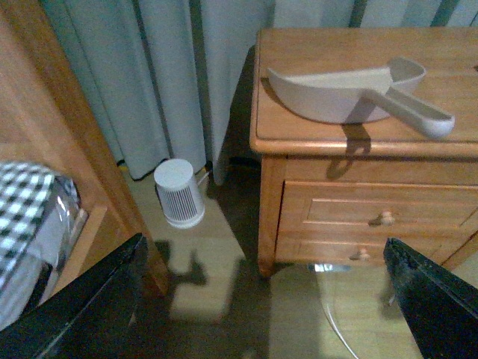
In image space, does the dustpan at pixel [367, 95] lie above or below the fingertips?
In the image, the dustpan at pixel [367, 95] is above the fingertips.
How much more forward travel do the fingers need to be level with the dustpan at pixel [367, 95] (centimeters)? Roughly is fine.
Around 29cm forward.
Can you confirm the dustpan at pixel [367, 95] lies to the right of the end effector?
yep
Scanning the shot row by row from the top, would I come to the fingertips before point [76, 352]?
Yep.
